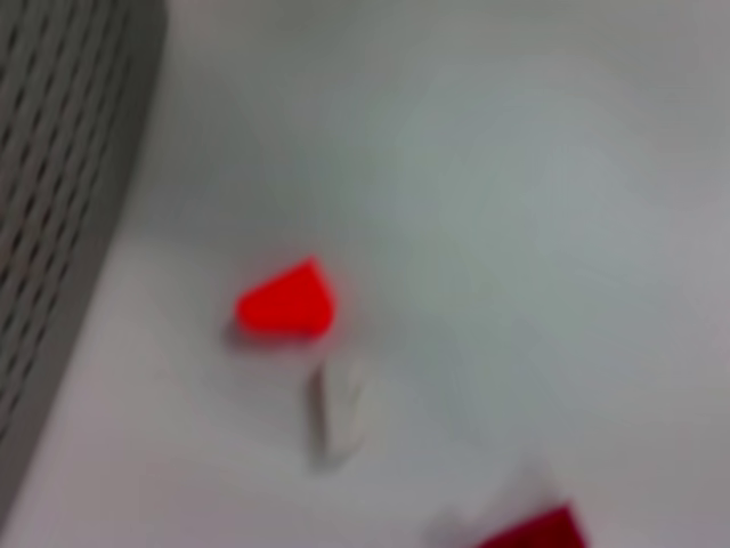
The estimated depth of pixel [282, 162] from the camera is 26.9cm.
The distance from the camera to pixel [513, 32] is 27.8cm.
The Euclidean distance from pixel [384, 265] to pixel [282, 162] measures 5.7cm.
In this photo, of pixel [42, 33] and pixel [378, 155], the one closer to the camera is pixel [42, 33].
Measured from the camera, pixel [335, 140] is 27.0cm away.
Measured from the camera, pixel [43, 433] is 23.9cm away.
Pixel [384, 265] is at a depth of 26.0cm.
